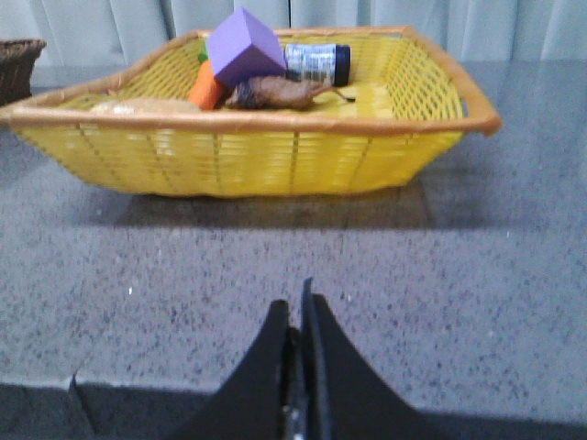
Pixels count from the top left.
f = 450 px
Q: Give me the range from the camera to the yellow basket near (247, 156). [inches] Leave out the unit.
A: 10.3
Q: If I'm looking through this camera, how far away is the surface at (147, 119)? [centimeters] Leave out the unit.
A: 24.5
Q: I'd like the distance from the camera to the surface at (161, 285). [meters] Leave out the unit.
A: 0.245
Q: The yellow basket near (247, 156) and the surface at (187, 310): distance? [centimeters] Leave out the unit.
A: 9.2
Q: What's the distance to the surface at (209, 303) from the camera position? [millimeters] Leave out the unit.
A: 231
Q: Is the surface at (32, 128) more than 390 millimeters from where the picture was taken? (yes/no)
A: No
